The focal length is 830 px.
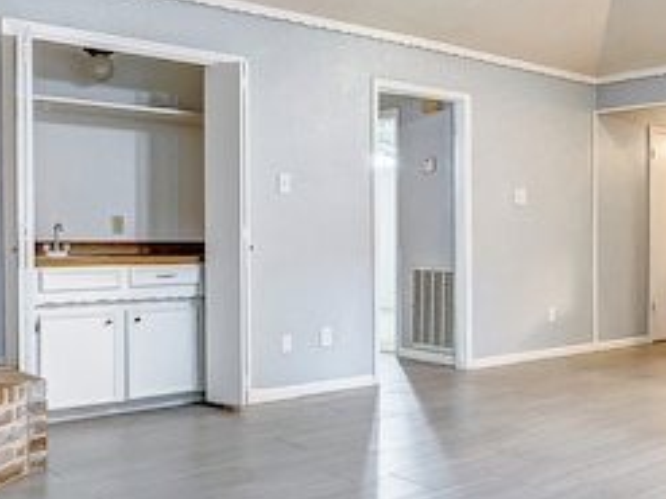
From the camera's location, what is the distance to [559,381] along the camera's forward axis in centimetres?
556

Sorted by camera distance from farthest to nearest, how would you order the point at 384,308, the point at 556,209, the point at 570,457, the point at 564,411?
1. the point at 384,308
2. the point at 556,209
3. the point at 564,411
4. the point at 570,457

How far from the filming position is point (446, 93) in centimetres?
617

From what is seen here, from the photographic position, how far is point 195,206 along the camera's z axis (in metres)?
5.84

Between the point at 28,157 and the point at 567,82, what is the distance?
446 centimetres

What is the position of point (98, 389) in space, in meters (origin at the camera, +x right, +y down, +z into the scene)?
(-1.24, 0.77, 4.85)

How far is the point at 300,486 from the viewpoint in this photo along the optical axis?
3424mm

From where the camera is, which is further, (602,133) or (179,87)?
(602,133)

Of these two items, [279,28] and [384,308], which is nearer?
[279,28]

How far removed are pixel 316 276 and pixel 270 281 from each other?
34cm

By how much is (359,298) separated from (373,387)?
61 centimetres

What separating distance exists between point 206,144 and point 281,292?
3.31 ft

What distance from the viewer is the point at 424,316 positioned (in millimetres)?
6947

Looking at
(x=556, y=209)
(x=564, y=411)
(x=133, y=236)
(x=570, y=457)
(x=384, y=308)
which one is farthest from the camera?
(x=384, y=308)

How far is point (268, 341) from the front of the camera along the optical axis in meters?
5.28

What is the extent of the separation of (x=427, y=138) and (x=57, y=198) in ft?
9.49

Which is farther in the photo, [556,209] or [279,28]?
[556,209]

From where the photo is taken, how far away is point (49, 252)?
205 inches

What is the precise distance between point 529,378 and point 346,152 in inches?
79.6

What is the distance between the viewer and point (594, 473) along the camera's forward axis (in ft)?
11.1

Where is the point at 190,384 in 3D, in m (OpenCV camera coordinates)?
(-0.81, 0.81, 5.20)

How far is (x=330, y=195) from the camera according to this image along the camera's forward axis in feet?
18.2

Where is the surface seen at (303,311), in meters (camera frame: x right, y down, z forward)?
(-0.16, 0.40, 5.43)
